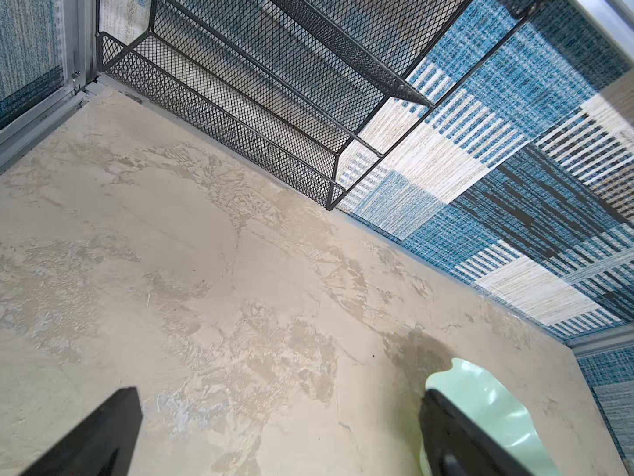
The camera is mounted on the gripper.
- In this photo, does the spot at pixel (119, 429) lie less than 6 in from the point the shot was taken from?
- yep
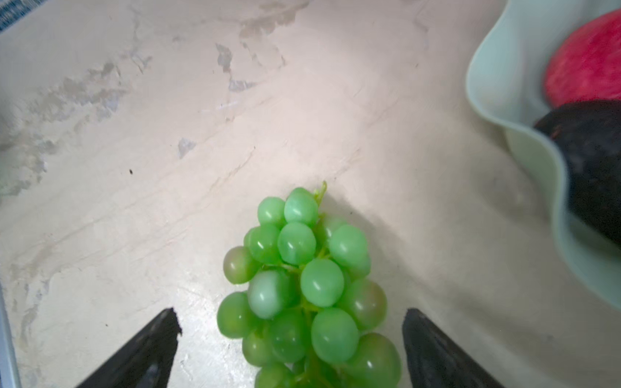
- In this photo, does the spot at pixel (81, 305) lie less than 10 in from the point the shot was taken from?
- yep
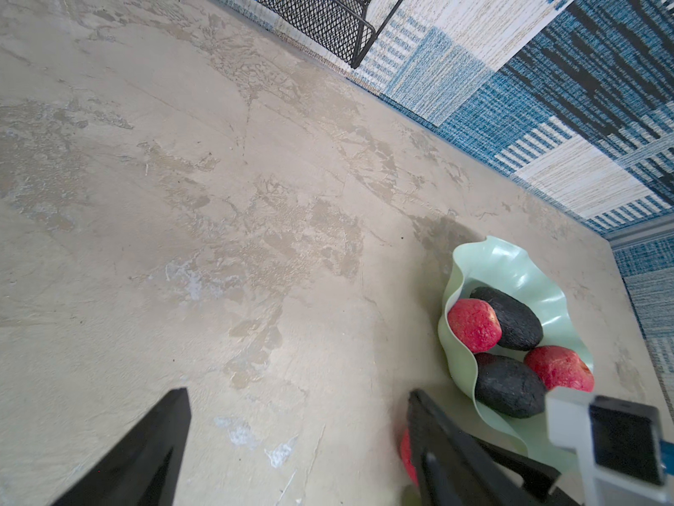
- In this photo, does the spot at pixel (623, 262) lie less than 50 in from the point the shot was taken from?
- yep
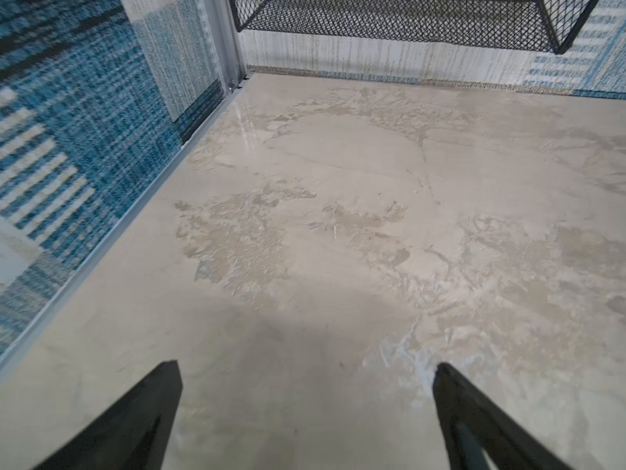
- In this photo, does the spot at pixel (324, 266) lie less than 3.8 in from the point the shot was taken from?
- nope
